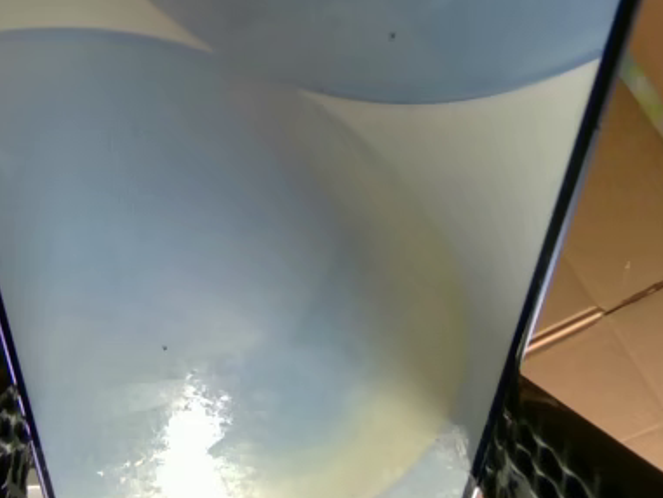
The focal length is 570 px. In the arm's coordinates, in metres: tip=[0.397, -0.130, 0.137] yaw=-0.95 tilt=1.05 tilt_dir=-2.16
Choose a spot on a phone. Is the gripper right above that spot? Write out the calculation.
Phone: at (270, 75)
Spot straight below the gripper: (263, 396)
Gap right in the image ≈ 0.021 m
Gap up in the image ≈ 0.040 m
Image right, in the arm's axes = (cos(yaw), sin(yaw)) = (cos(-0.95), sin(-0.95)) = (0.582, -0.813)
Image up, in the arm's axes = (-sin(yaw), cos(yaw)) = (0.813, 0.582)
Move = gap right × image right + gap up × image up = 0.021 × (0.582, -0.813) + 0.040 × (0.813, 0.582) = (0.045, 0.006) m
New position = tip + move = (0.397, -0.130) + (0.045, 0.006) = (0.442, -0.124) m
Length of the move = √(0.045² + 0.006²) = 0.045 m
Lined up (within 0.02 m)? 0.045 ≥ 0.02, so no
